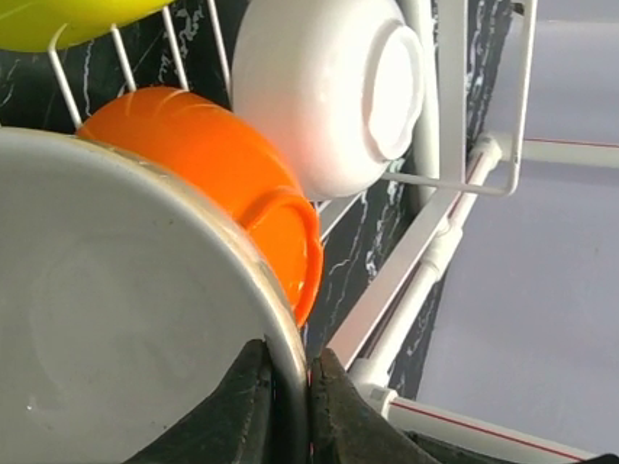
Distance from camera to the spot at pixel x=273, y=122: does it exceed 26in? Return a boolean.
false
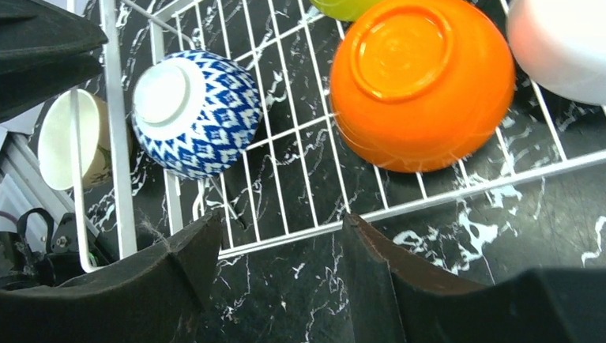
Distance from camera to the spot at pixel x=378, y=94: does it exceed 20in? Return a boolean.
false
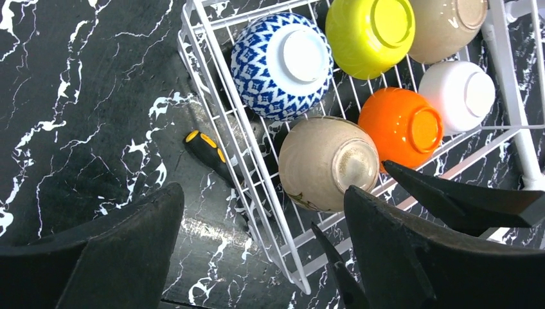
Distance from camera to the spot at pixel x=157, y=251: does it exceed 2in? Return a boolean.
true
